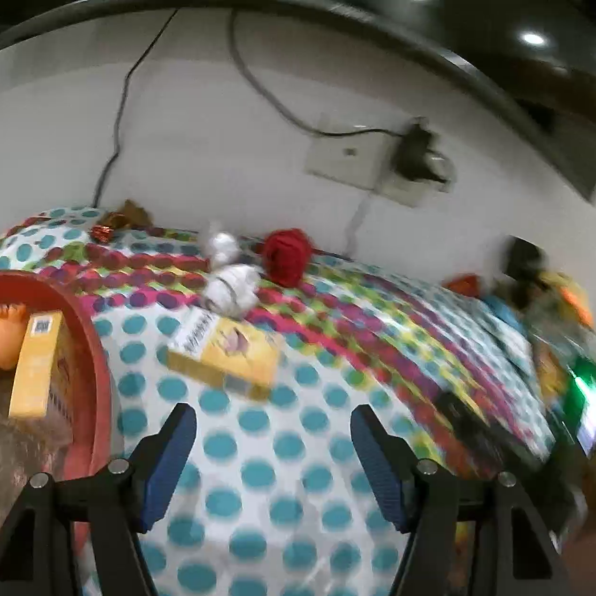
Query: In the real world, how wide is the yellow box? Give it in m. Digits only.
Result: 0.057
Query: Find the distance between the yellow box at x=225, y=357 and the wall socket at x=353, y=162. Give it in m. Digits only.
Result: 0.293
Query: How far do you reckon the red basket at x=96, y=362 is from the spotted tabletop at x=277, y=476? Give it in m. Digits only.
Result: 0.152
